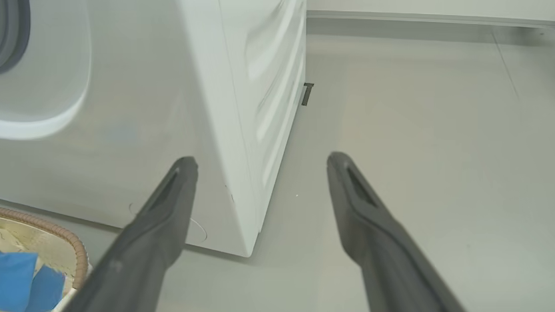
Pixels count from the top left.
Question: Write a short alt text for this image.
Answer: An open gripper points down at a pale floor beside a white appliance, with part of a basket at the lower left.

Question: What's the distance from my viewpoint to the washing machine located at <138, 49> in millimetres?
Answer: 222

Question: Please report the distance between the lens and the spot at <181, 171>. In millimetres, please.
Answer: 98

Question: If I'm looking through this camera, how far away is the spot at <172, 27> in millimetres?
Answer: 202

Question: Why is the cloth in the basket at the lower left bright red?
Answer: The cloth visible in the basket is actually blue, not red.

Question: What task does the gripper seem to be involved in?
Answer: It seems to be doing laundry, perhaps moving cloth between the basket and the machine.

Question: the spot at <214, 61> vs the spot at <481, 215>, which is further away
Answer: spot at <481, 215>

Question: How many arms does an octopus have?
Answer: Eight arms

